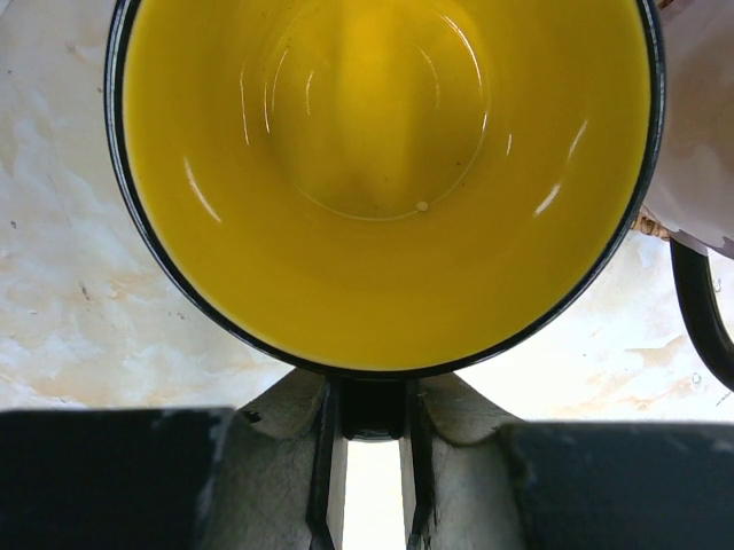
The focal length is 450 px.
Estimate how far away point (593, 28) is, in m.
0.079
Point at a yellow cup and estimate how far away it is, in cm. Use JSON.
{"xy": [381, 186], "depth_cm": 15.9}
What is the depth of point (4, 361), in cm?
18.7
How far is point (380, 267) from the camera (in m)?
0.118
